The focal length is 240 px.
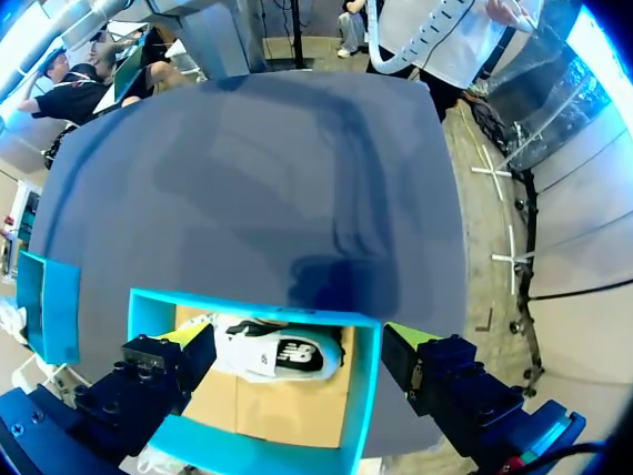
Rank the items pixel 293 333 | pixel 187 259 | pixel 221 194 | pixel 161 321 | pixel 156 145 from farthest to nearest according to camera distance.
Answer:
pixel 156 145 > pixel 221 194 > pixel 187 259 > pixel 161 321 > pixel 293 333

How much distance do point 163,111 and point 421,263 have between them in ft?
2.727

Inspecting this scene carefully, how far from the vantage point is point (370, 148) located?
1.616 ft

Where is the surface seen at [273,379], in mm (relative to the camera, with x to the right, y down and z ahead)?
(-57, 200, 285)

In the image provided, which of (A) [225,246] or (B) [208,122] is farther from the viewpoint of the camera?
(B) [208,122]

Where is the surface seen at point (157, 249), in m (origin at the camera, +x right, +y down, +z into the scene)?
(-0.356, 0.027, 0.439)

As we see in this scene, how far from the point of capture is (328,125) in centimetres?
51.0

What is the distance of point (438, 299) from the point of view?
40.9cm

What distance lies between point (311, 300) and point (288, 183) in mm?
236

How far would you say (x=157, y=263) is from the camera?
431 millimetres

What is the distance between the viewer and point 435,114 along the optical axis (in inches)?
20.74

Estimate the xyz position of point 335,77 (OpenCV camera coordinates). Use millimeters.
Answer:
(64, -460, 560)

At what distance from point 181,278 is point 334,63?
2.026 m

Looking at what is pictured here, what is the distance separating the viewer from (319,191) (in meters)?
0.466

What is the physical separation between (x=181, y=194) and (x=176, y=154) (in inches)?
5.15

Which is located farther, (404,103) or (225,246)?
(404,103)

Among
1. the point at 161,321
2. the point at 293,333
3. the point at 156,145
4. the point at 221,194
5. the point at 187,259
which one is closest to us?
the point at 293,333

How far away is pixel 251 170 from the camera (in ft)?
1.579

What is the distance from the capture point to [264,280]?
0.423 metres

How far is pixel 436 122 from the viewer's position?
51.8cm

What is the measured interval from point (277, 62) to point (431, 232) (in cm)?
195.8

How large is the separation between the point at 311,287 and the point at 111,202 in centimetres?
60.5

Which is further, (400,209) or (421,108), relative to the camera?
(421,108)
